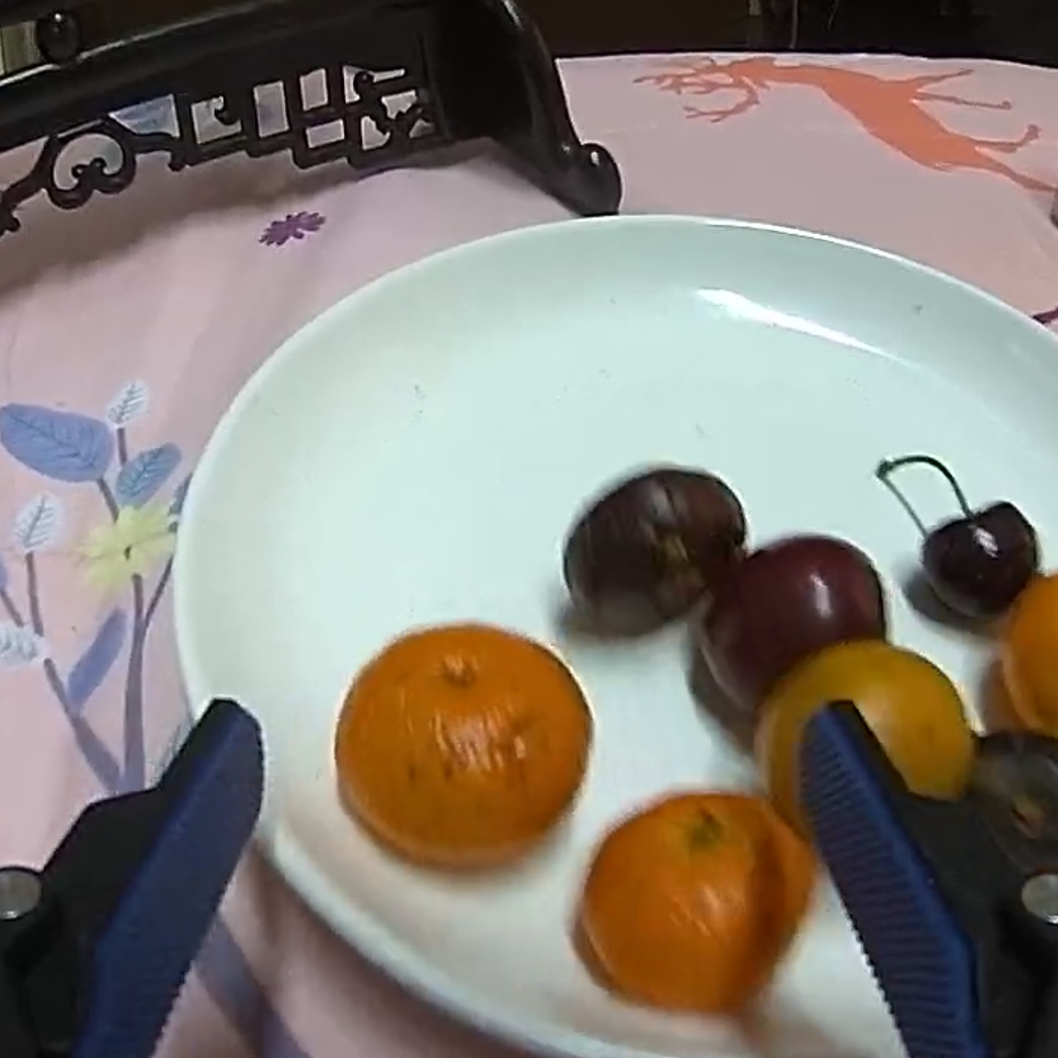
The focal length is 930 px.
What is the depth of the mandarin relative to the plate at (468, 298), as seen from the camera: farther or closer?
closer

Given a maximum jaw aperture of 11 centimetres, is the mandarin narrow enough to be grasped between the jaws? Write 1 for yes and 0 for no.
1

